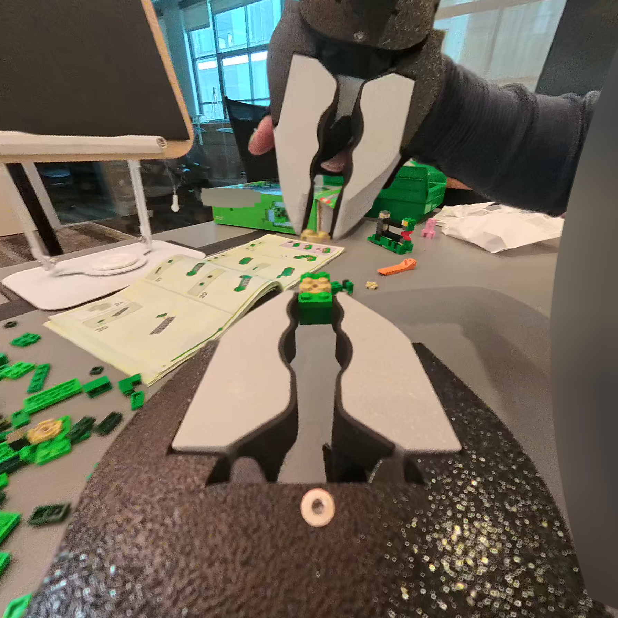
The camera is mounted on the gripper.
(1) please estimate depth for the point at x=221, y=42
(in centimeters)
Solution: around 466.6 centimeters
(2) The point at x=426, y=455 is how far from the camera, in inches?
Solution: around 2.4 inches
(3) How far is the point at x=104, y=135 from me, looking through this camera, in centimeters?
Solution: around 35.7 centimeters
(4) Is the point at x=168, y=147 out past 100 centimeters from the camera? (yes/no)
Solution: no
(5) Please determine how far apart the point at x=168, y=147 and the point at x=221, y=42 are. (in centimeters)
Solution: around 601.2 centimeters
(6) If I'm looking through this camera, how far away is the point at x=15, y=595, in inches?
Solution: around 4.8 inches
